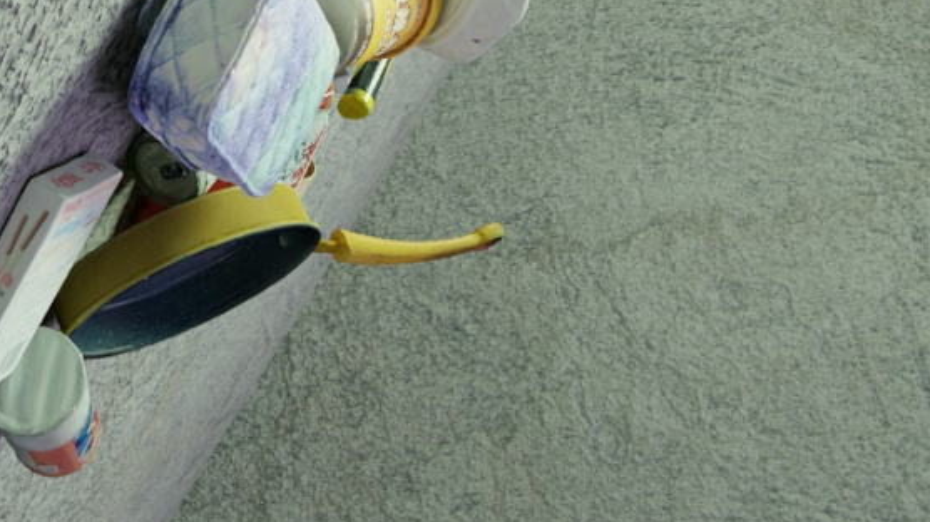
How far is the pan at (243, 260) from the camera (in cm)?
111.1
